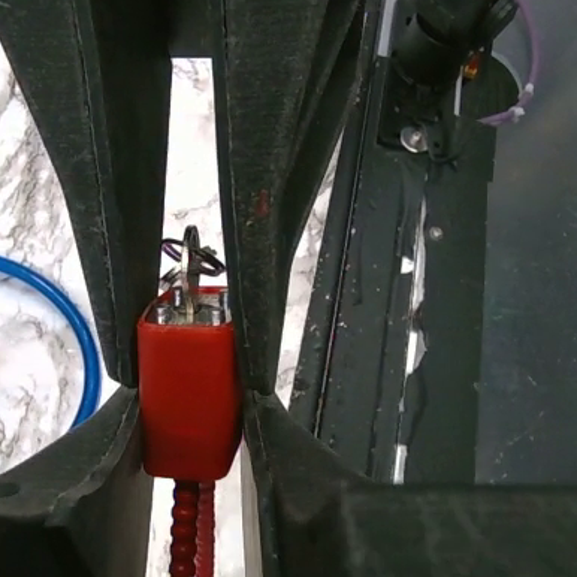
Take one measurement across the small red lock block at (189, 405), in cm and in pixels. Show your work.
True size ≈ 2.9 cm
Edges: (187, 324), (192, 479)
Size in the image = sqrt((192 - 187)^2 + (479 - 324)^2) = 155 px
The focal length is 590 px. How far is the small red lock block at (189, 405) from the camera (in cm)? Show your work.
Distance from the camera = focal length * true size / size in the image = 590 * 2.9 / 155 = 11.0 cm
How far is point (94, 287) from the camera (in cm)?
10.3
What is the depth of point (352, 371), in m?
0.471
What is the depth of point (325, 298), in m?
0.492
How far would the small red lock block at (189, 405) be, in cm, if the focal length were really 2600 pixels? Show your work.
Distance from the camera = focal length * true size / size in the image = 2600 * 2.9 / 155 = 48.6 cm
